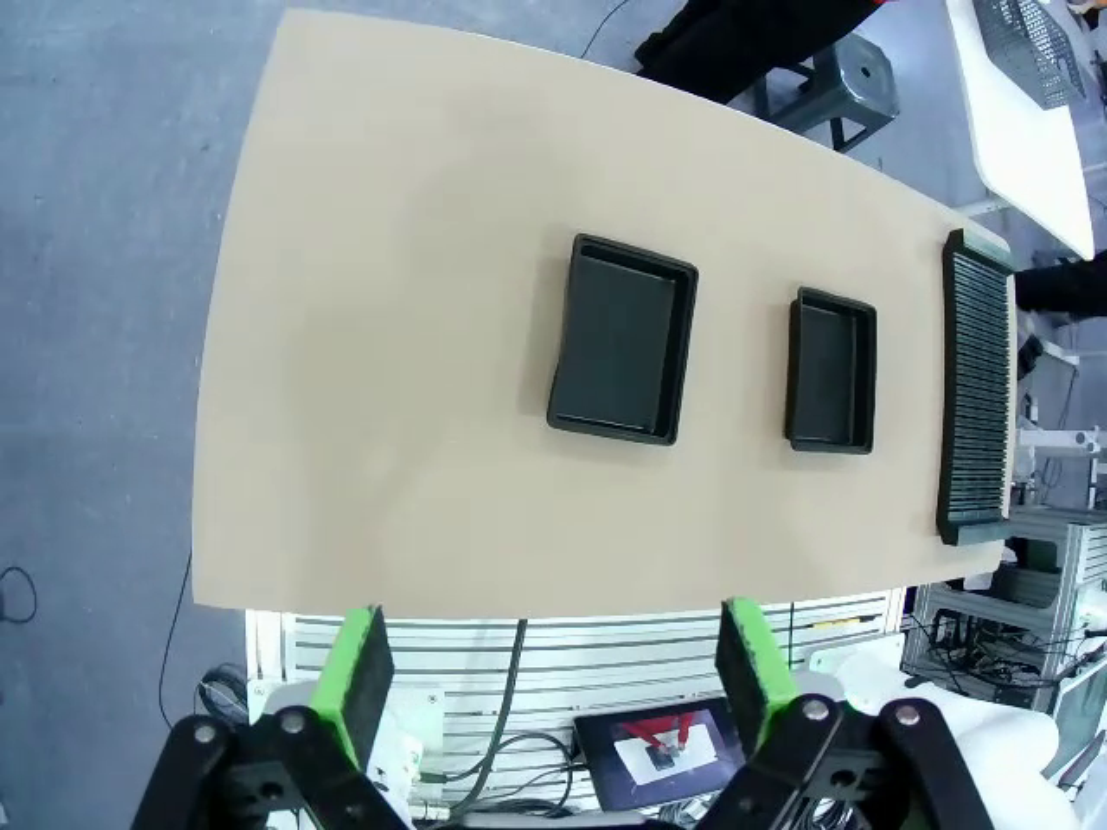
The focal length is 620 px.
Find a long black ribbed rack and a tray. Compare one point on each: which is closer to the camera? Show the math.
Long black ribbed rack: pixel (978, 272), depth ~ 81.6 cm
Tray: pixel (628, 294), depth ~ 62.8 cm
Comparison: 62.8 < 81.6
Closer: tray
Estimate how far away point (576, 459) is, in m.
0.615
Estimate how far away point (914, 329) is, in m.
0.788
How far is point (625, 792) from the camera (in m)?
0.684
